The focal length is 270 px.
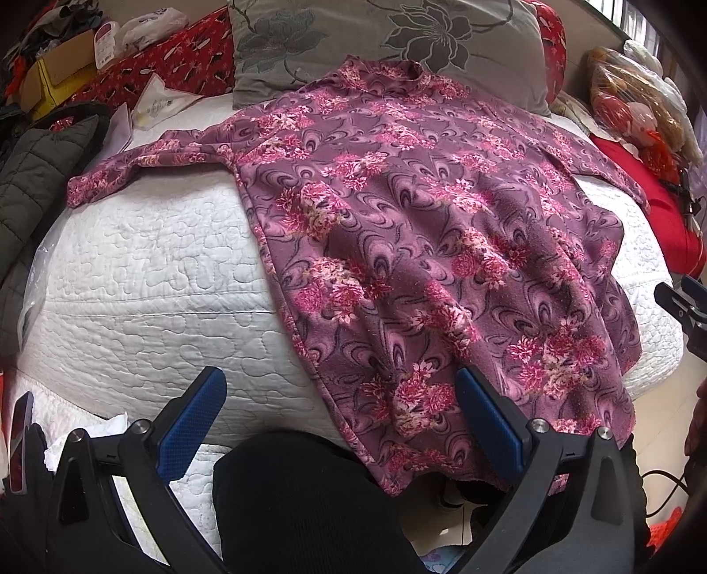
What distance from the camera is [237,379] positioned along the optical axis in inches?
8.01

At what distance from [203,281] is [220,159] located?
14.8cm

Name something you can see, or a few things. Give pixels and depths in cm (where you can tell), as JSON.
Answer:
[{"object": "black-clad knee", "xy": [301, 499]}, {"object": "dark padded jacket", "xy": [31, 177]}, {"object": "cardboard box", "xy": [53, 75]}, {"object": "white quilted bed", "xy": [146, 283], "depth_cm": 21.1}]

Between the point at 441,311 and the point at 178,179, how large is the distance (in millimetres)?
322

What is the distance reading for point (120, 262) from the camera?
0.220m

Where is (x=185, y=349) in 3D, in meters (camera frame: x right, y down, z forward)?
(-0.138, 0.050, 0.201)

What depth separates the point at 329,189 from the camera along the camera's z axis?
225mm

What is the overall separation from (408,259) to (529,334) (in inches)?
4.62

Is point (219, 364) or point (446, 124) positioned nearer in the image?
point (219, 364)

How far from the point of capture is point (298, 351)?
200 mm

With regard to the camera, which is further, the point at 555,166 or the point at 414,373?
the point at 555,166

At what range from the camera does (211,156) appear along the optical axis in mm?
252

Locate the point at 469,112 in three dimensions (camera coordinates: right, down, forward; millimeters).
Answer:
(205, -298, 341)

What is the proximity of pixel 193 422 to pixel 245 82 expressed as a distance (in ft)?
1.758

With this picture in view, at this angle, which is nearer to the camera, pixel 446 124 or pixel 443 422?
pixel 443 422

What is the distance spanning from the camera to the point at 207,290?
20.9 cm

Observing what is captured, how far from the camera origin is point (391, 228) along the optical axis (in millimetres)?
229

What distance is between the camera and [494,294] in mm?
198
